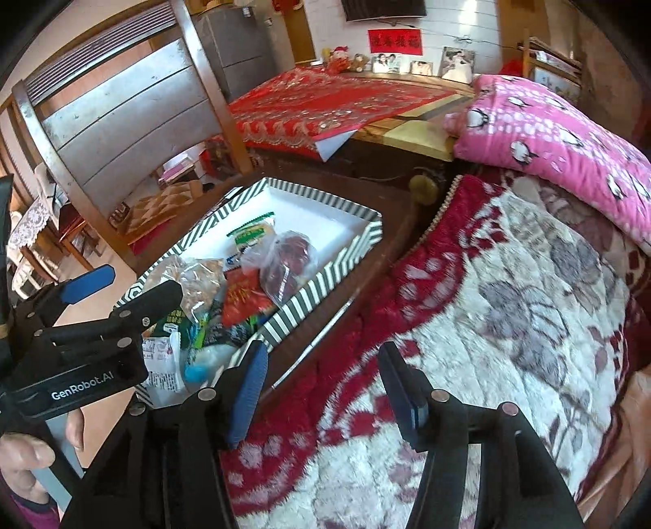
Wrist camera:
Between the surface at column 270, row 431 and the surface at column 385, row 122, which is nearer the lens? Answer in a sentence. The nearer one is the surface at column 270, row 431.
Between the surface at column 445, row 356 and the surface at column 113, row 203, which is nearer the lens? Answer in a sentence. The nearer one is the surface at column 445, row 356.
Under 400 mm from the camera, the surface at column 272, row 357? yep
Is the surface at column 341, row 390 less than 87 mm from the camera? nope
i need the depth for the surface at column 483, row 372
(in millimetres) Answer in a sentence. The camera is 187 mm from the surface at column 483, row 372.
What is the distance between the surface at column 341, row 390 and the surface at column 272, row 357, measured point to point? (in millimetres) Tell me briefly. Around 72 mm, point to point.
